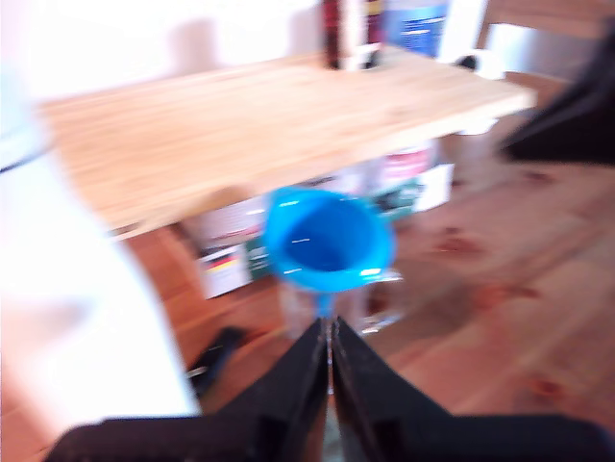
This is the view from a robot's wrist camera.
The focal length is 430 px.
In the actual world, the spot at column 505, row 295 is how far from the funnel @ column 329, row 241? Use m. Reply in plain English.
Somewhere around 0.216 m.
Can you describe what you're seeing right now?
A blurry, bright view shows a blue funnel sitting in a clear container on a wooden surface, with a pale raised shelf behind it and dark gripper fingers in front.
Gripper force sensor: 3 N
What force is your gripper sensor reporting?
3 N
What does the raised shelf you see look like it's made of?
It looks like it's made of light-coloured wood.
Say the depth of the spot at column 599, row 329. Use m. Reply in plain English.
It's 0.383 m away.
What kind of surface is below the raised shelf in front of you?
A brown wooden surface
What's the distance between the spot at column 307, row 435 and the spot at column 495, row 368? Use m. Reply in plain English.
My estimate is 0.309 m.
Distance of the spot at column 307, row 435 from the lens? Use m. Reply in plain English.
Approximately 0.090 m.
